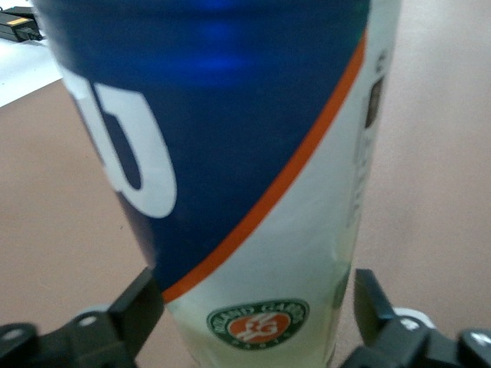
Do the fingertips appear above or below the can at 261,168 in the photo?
below
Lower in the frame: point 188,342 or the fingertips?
point 188,342
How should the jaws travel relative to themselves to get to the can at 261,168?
right by 5 mm, then up by 67 mm, then back by 71 mm
